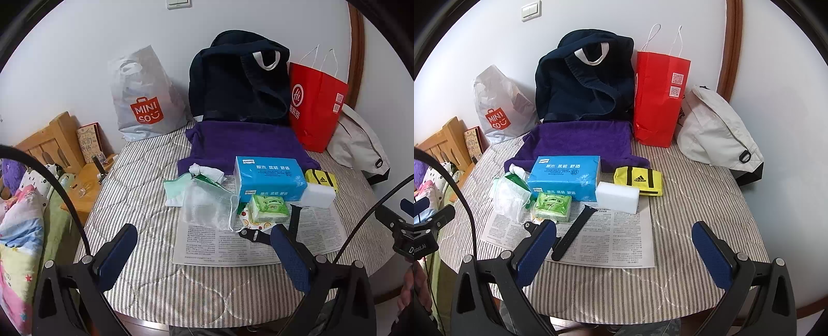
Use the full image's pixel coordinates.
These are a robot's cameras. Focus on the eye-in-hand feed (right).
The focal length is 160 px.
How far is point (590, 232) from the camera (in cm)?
28.7
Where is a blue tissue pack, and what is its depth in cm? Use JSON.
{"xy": [566, 178], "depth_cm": 30.4}
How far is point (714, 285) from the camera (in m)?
0.21
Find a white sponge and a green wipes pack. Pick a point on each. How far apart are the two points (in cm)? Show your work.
White sponge: pixel (618, 196), depth ~ 29.6 cm
Green wipes pack: pixel (554, 205), depth ~ 28.8 cm
Offset in the image plane ~ 12.9 cm
Depth offset = 29.6 - 28.8 = 0.8 cm
Total distance = sqrt(offset in the image plane**2 + depth offset**2) = sqrt(12.9**2 + 0.8**2) = 12.9 cm
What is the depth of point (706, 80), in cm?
53.6
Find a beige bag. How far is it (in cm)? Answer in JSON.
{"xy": [714, 129], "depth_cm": 33.9}
